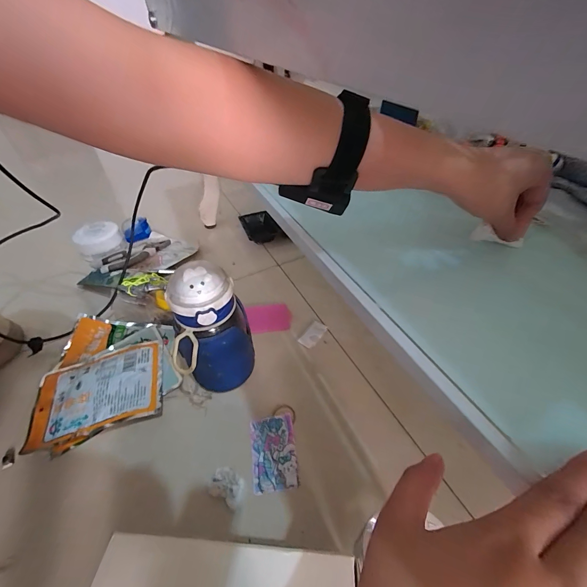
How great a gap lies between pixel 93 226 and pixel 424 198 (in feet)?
2.16

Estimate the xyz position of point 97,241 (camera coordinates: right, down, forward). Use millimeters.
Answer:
(-420, -111, 661)

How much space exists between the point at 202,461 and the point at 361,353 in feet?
0.87

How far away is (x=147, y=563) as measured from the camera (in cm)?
23.1

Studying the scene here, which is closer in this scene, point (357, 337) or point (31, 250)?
point (357, 337)

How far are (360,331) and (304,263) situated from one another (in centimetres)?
19.6

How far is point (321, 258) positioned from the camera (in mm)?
325

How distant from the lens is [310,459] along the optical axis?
371 mm

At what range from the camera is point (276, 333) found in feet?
1.69

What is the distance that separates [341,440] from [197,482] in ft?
0.58

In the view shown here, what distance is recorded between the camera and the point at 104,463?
0.38 m

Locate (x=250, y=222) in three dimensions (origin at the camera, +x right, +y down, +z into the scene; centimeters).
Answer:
(-10.1, -16.4, 72.0)

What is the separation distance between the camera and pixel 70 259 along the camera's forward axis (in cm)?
64.2

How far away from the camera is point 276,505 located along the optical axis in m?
0.34

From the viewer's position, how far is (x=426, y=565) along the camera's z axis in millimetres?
135

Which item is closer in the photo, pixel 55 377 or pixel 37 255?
pixel 55 377

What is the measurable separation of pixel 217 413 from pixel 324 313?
0.768 feet

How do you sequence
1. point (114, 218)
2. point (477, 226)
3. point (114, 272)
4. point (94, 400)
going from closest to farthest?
1. point (477, 226)
2. point (94, 400)
3. point (114, 272)
4. point (114, 218)

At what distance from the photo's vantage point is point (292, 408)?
42.1 cm

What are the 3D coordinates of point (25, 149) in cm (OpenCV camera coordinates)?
(-48.2, -25.9, 55.5)

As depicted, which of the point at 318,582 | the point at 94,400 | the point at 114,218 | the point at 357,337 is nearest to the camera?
the point at 318,582

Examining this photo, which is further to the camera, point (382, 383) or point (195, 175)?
point (195, 175)

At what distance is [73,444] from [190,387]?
15.0 centimetres
